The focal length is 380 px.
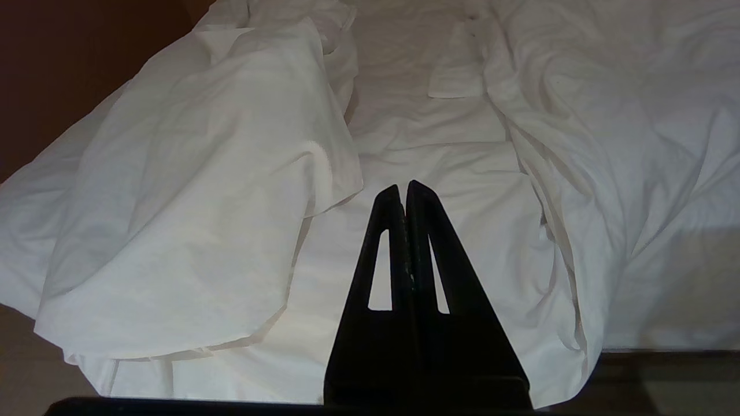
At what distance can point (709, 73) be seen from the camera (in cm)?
44.6

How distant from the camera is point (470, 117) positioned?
49.5 centimetres

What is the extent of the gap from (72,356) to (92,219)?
0.140 metres

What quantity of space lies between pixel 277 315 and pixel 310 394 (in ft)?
0.263

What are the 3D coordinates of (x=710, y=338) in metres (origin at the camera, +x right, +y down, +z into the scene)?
(0.436, 0.161, 0.482)

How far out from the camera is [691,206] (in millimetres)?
411

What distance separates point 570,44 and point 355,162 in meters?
0.361

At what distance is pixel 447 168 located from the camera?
433 mm

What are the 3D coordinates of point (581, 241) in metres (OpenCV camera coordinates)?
(0.193, 0.026, 0.345)

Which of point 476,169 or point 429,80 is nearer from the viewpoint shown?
point 476,169

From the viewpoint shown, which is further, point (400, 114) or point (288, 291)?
point (400, 114)

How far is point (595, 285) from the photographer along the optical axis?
13.42 inches

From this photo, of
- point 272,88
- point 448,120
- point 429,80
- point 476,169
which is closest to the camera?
point 272,88

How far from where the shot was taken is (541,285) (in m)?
0.353

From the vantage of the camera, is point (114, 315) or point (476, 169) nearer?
point (114, 315)

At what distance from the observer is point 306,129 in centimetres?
34.9

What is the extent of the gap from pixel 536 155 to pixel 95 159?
0.501 metres

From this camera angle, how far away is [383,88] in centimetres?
58.7

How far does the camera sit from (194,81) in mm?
411

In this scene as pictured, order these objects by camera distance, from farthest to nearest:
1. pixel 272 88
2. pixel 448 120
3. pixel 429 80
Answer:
pixel 429 80, pixel 448 120, pixel 272 88

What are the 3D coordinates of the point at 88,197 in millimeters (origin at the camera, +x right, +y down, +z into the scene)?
(-314, -18, 413)

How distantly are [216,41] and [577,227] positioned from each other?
0.495 metres

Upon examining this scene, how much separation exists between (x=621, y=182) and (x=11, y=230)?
794 millimetres
